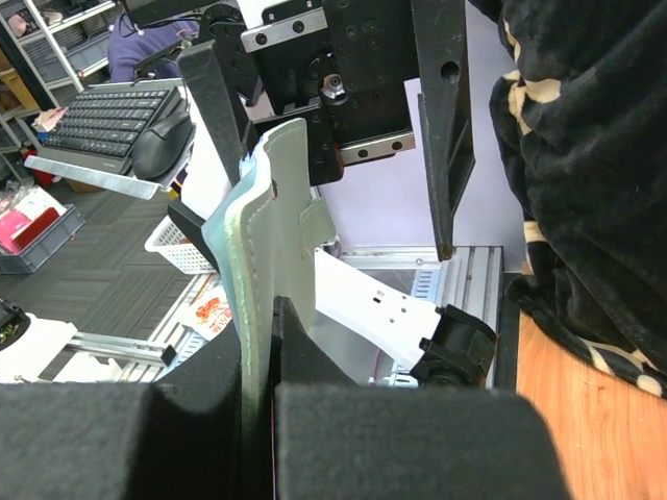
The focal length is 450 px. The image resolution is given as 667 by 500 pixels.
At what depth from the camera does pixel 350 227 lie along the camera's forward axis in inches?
32.84

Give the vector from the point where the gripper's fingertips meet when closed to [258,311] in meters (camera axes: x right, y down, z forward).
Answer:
(0.006, -0.006, -0.059)

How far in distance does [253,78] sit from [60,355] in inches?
32.61

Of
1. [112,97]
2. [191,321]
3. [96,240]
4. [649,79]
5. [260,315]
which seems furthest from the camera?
[96,240]

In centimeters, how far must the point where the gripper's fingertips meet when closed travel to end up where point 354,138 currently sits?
14.2

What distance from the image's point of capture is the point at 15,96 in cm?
381.6

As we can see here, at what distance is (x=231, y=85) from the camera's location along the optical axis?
0.711 feet

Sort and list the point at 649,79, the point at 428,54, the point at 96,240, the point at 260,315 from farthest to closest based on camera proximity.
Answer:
the point at 96,240
the point at 649,79
the point at 428,54
the point at 260,315

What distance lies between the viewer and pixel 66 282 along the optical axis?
8.915ft

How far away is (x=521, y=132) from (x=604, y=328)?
0.240m

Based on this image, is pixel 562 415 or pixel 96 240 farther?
pixel 96 240

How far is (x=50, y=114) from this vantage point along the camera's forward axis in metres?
3.605

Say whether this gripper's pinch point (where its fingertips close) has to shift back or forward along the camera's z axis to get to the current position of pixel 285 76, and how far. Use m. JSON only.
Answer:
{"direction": "forward", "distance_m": 0.088}

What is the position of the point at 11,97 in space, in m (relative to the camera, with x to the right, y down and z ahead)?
(-2.975, -1.415, 3.833)

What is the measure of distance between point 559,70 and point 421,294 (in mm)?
384

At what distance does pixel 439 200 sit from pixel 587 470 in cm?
42.9

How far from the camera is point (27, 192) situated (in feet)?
10.390

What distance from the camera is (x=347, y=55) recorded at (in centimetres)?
22.0

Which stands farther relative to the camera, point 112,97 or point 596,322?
point 112,97

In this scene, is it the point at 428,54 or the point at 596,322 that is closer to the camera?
the point at 428,54

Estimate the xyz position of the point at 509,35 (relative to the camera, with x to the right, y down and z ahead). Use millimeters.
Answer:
(185, -228, 494)

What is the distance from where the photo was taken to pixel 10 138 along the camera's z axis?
3.914m

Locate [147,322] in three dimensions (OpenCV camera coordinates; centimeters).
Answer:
(-93.2, 36.3, 216.1)

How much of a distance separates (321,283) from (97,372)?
0.528 metres

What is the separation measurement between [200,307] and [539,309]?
0.563 meters

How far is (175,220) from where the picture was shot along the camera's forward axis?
48.3 centimetres

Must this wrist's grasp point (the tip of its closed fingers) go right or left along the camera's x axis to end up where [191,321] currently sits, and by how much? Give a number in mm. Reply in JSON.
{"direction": "left", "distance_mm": 242}
